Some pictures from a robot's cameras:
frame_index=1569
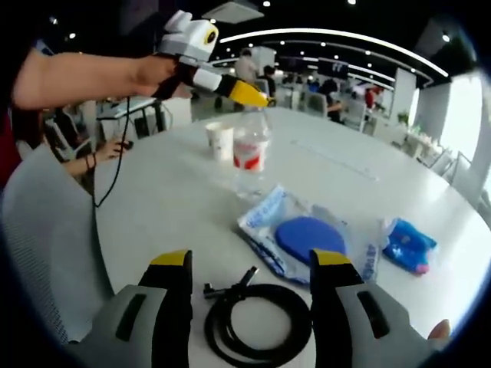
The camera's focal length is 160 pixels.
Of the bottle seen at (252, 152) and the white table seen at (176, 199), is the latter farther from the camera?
Yes
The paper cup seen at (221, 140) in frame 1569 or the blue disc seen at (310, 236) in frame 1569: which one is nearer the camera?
blue disc
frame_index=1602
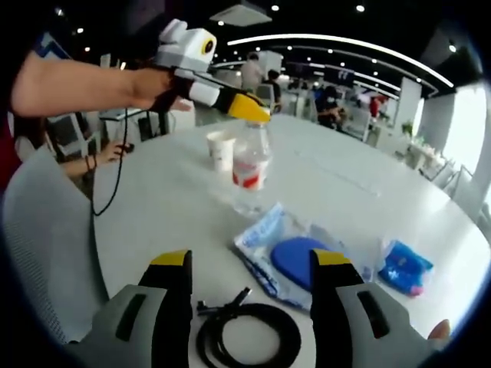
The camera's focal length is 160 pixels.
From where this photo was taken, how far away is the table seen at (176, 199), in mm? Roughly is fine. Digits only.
296
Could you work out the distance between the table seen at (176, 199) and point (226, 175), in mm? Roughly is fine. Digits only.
132
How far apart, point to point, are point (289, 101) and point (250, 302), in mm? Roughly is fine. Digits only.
3833
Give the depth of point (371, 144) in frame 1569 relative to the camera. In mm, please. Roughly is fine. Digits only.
628
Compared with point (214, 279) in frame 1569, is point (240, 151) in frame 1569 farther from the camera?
Yes
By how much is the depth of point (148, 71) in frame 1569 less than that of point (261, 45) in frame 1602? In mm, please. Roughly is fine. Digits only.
3600
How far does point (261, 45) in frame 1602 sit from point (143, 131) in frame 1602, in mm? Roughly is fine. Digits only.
4545
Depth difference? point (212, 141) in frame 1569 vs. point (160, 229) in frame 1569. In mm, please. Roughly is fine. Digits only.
154
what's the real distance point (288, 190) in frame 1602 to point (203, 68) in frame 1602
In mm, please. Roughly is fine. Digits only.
289
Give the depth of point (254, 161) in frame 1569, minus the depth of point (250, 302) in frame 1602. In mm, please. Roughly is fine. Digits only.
82
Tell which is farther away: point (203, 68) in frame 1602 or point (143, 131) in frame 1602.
point (143, 131) in frame 1602
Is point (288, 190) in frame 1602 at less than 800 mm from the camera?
Yes
